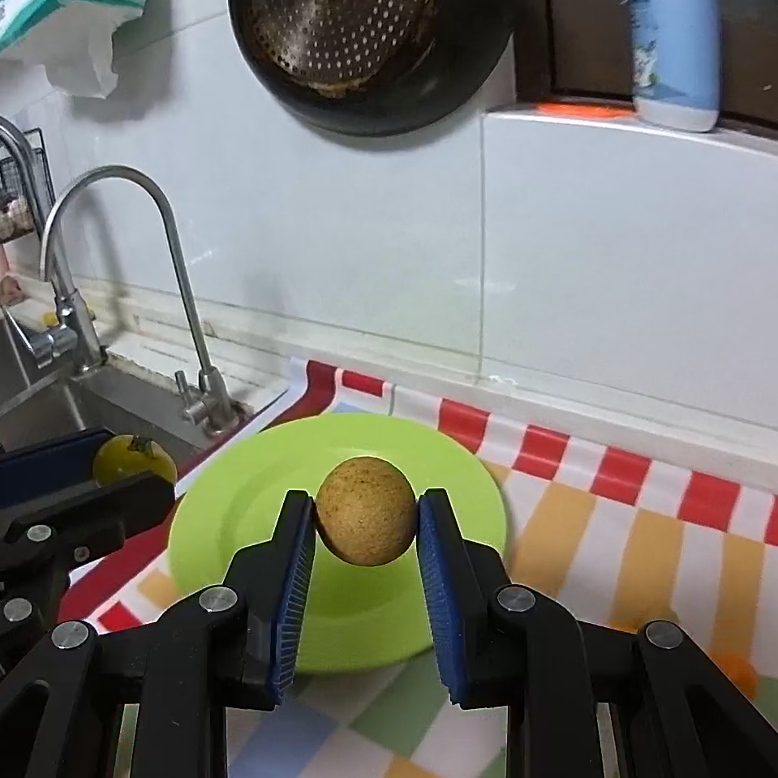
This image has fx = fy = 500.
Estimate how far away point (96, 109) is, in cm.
48.2
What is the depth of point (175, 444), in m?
0.447
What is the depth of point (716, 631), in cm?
21.3
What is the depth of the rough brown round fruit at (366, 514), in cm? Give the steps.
Actual size ≈ 2.6 cm
Edges: (362, 456), (371, 567)
Size in the image = √((371 − 362)² + (567 − 456)²) = 111 px
Depth = focal length × actual size ÷ size in the image = 500 × 2.6 ÷ 111 = 11.7 cm
